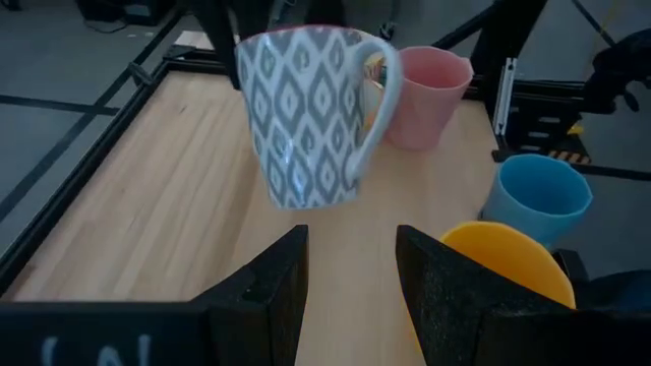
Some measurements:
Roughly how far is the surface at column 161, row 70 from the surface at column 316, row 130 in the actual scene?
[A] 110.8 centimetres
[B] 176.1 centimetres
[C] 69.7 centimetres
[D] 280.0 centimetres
[C]

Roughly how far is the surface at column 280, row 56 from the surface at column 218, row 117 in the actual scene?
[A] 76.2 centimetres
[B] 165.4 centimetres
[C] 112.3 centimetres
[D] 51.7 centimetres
[D]

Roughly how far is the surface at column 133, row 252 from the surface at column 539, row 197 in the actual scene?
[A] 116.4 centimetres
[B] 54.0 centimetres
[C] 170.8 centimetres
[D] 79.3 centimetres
[B]

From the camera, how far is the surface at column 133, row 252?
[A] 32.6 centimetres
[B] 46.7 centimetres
[B]

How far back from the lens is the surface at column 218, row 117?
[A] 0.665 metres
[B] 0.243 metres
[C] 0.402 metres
[A]

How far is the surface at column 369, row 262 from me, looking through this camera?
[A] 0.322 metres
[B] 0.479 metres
[B]

